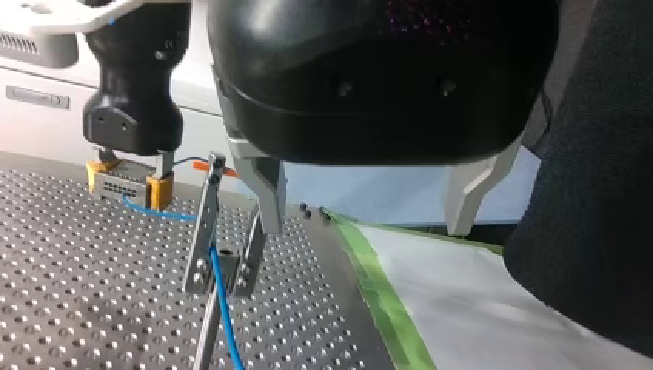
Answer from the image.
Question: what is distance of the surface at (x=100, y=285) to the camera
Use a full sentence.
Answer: The distance between the lens and the surface at (x=100, y=285) is 37.4 cm.

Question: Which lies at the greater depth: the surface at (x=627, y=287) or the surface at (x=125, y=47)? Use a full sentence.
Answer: Of the surface at (x=627, y=287) and the surface at (x=125, y=47), the one farther from the camera is the surface at (x=627, y=287).

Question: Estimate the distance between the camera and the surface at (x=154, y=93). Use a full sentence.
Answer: From the lens, the surface at (x=154, y=93) is about 34.4 cm away.

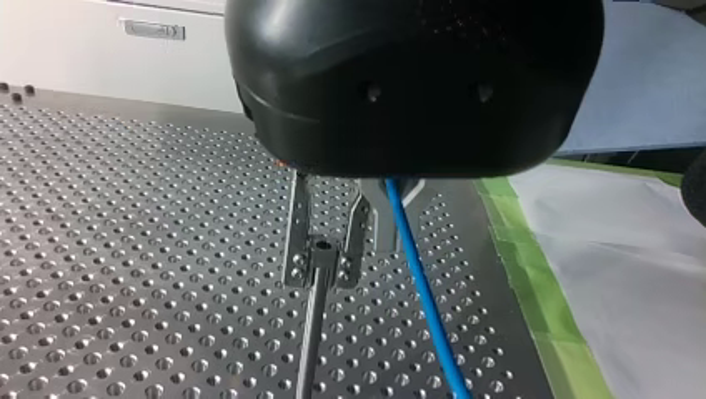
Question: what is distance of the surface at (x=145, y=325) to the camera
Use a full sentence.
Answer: The distance between the lens and the surface at (x=145, y=325) is 31.7 cm.

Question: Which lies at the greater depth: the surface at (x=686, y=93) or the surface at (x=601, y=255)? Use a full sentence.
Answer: Of the surface at (x=686, y=93) and the surface at (x=601, y=255), the one farther from the camera is the surface at (x=686, y=93).

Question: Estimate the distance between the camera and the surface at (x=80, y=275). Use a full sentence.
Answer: From the lens, the surface at (x=80, y=275) is about 34.8 cm away.

